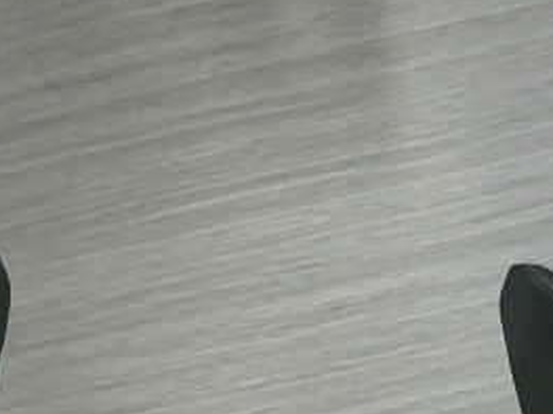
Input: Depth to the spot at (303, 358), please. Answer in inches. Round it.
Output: Around 12 inches.
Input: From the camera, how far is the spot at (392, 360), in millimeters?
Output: Approximately 307 millimeters.
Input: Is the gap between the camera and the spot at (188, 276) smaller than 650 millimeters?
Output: Yes
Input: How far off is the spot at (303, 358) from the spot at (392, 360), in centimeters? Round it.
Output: Approximately 3 centimeters.
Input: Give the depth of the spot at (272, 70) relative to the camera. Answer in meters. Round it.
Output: Roughly 0.28 meters.
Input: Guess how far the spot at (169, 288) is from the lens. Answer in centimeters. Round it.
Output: The camera is 30 centimeters from the spot at (169, 288).
